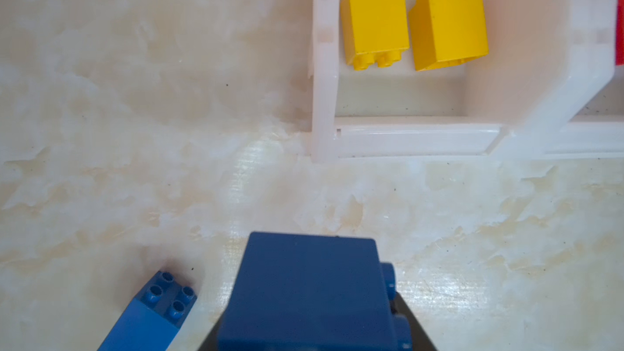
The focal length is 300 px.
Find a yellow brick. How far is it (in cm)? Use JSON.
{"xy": [448, 14], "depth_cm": 16.9}
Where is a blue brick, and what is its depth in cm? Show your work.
Position in the image: (134, 345)
Edge pixels: (125, 309), (171, 341)
Size in the image = sqrt((171 - 125)^2 + (341 - 309)^2) = 56 px
Actual size: about 3.1 cm
Distance from the camera = focal length * actual size / size in the image = 300 * 3.1 / 56 = 16.6 cm
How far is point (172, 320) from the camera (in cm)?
17.1
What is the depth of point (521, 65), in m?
0.151
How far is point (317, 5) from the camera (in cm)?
12.2
